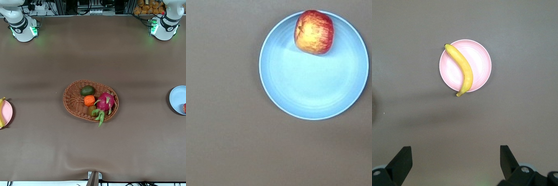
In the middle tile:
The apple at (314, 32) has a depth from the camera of 532 mm.
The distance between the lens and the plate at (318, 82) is 611 mm.
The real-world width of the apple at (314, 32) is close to 66 mm.
